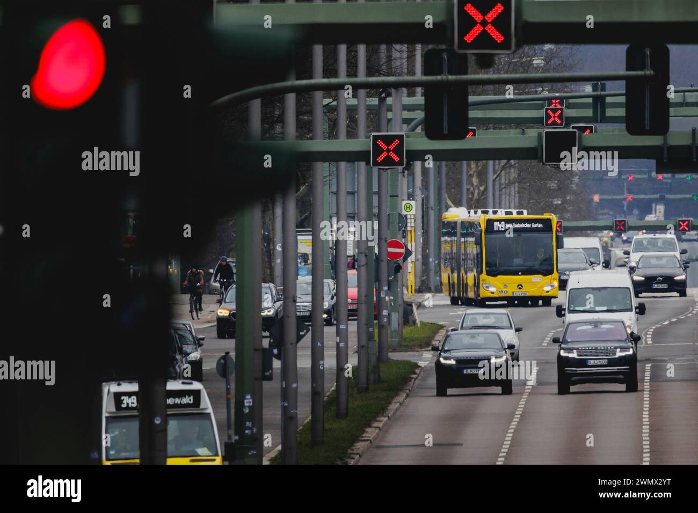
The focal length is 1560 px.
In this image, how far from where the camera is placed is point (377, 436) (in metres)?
26.5

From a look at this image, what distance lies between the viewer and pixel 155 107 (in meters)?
7.40

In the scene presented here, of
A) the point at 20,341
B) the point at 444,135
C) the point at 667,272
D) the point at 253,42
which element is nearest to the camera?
the point at 20,341

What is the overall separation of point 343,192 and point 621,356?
22.7 feet

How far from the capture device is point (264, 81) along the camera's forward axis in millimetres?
11656

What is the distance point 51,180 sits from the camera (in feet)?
22.1

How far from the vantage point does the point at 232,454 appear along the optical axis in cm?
1648

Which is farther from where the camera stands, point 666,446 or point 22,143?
point 666,446

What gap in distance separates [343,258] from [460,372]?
18.2 ft

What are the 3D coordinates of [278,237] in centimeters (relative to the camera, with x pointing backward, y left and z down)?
(-5722, 257, -68)

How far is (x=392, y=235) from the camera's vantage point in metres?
41.4

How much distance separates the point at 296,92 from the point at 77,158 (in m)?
5.21

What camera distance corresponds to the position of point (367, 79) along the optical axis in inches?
495

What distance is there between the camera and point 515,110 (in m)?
48.2

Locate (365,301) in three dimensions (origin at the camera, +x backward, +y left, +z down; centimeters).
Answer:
(-3253, -34, 95)

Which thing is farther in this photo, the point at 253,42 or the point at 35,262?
the point at 253,42

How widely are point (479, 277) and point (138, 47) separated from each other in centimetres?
4803

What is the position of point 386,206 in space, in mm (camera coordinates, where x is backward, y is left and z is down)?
(-36188, -865, -1163)

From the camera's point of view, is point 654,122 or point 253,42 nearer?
point 253,42

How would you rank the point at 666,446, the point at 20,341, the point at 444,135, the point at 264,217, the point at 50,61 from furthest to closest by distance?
the point at 264,217 > the point at 666,446 > the point at 444,135 > the point at 20,341 > the point at 50,61

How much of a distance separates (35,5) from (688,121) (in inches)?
1412

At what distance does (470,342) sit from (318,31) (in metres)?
22.4

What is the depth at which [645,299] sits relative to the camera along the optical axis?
60.9 m
